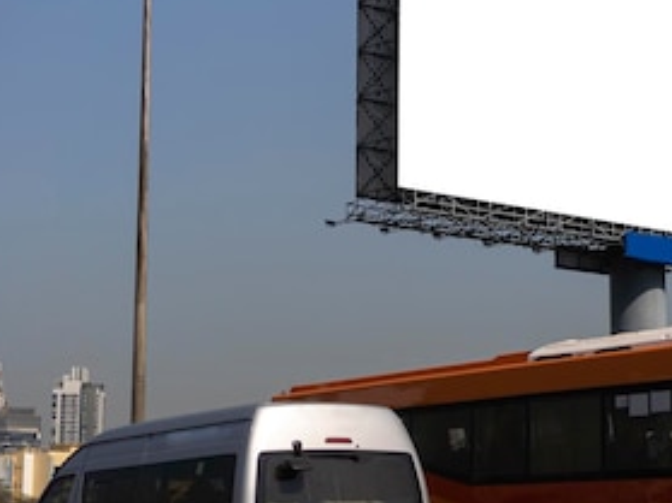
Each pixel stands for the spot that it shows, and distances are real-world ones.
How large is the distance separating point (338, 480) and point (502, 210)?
39.3 metres

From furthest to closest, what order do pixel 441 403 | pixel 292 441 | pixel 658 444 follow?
pixel 441 403 > pixel 658 444 > pixel 292 441

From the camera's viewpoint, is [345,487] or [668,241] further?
[668,241]

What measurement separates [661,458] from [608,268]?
38790 mm

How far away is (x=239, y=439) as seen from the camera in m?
14.5

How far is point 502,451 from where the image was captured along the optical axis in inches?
891

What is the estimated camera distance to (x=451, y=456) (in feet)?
77.5

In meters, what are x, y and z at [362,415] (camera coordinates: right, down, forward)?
(0.22, 1.35, 15.18)

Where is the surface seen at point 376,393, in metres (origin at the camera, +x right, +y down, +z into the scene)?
(0.57, 1.97, 25.49)

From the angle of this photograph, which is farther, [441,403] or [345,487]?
[441,403]

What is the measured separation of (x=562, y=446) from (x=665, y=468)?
190 centimetres

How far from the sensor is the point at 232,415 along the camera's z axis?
14900mm

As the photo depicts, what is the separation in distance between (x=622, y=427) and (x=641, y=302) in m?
38.5

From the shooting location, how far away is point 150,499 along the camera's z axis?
15680 mm

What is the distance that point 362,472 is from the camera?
48.7 ft

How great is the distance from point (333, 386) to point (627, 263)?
109 feet

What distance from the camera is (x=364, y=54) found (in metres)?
53.3

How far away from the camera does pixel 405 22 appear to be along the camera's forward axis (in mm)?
50796

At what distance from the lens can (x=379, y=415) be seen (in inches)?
605

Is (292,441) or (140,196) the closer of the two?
(292,441)

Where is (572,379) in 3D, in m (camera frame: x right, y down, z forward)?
(2.79, 1.51, 21.59)

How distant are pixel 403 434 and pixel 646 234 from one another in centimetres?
4294

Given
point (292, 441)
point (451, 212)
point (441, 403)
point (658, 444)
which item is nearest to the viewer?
point (292, 441)
